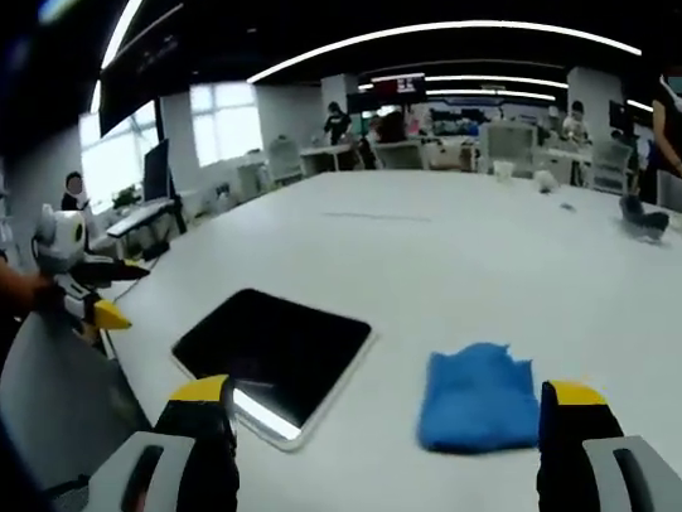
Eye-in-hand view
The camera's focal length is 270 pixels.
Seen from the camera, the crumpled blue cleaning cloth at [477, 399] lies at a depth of 15.9 cm.
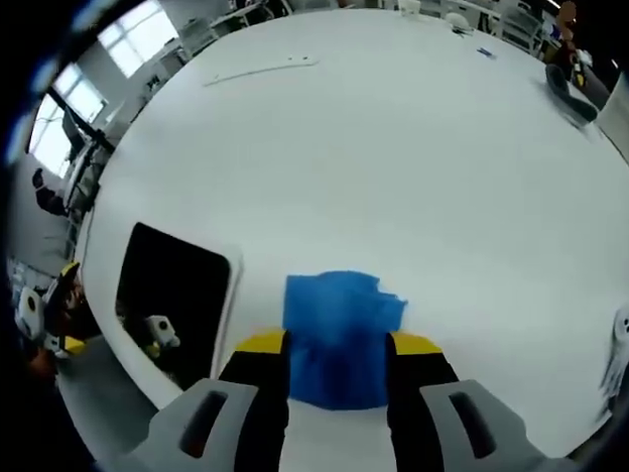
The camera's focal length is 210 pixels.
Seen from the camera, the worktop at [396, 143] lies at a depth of 19.1 cm.
